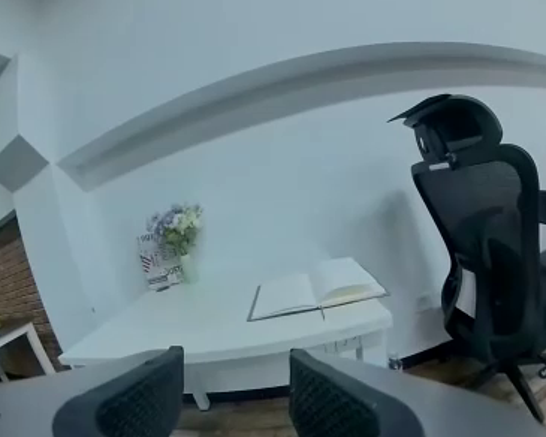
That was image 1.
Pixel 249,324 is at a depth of 45.5 cm.
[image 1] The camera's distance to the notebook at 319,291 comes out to 51.0 cm.
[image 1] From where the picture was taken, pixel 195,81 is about 76.1 cm away.
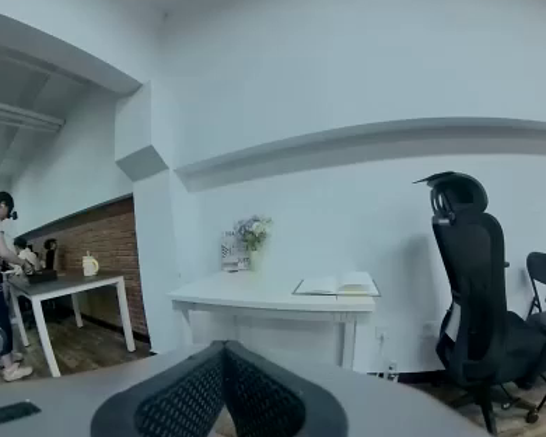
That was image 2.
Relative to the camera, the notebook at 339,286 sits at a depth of 78.6 cm.
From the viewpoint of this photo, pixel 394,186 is 114.2 cm away.
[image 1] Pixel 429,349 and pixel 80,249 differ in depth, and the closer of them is pixel 80,249.
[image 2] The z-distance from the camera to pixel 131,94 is 127.0 cm.
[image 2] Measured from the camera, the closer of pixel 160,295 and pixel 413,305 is pixel 413,305.
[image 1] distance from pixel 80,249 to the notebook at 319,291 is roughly 105.2 cm
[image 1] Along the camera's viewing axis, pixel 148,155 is 93.2 cm out.
